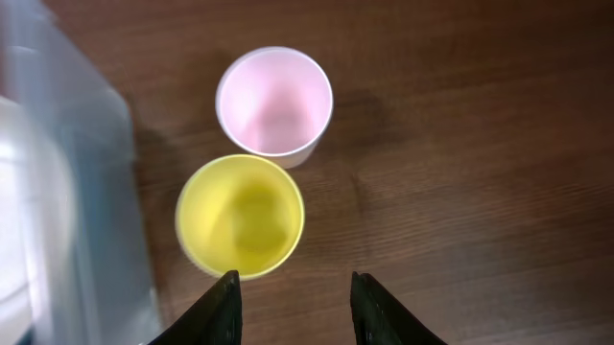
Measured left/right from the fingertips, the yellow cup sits 56 mm left.
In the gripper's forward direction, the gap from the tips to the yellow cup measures 157 mm.
